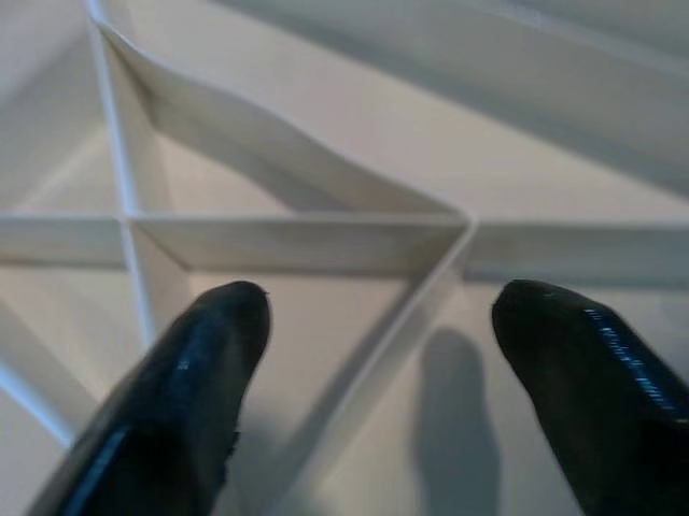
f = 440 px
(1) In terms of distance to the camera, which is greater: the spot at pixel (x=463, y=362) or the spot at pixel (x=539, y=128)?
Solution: the spot at pixel (x=539, y=128)
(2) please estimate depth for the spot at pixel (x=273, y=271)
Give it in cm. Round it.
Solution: 14 cm
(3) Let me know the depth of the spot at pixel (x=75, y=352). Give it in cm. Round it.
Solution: 14 cm
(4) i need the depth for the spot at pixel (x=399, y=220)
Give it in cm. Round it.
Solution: 11 cm
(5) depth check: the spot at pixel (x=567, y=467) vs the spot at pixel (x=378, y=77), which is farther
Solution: the spot at pixel (x=378, y=77)
